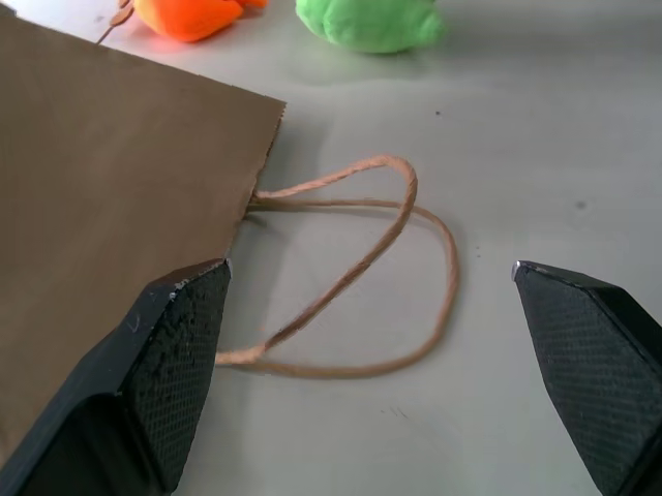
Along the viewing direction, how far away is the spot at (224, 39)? About 280 millimeters
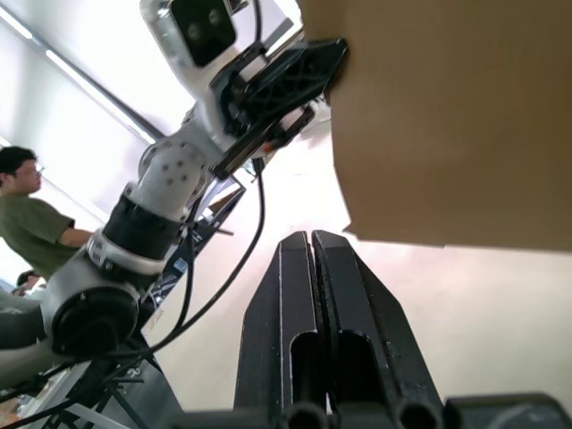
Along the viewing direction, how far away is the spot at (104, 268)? About 278 millimeters
